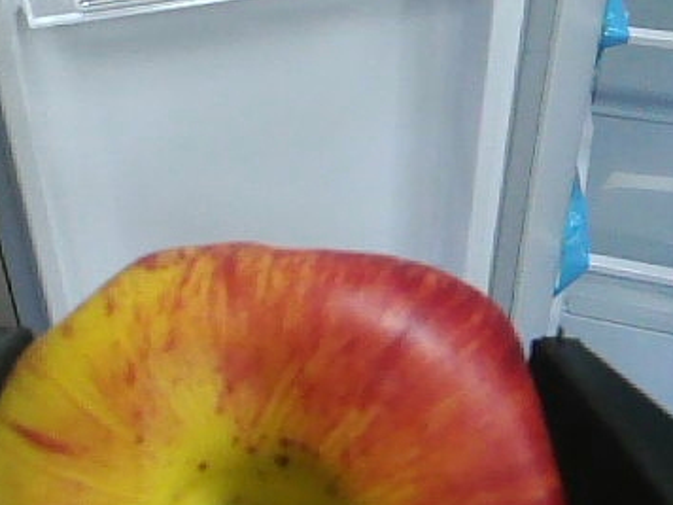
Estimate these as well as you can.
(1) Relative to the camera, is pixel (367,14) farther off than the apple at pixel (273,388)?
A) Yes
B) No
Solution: A)
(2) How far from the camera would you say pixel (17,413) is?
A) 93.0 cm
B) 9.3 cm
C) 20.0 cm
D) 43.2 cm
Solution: B)
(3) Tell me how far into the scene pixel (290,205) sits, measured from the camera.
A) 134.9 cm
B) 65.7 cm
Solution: B)
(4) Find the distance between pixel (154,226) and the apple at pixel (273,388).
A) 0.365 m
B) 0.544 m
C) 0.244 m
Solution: B)
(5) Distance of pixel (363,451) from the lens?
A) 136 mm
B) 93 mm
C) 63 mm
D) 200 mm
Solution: B)
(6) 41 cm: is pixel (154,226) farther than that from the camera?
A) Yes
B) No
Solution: A)
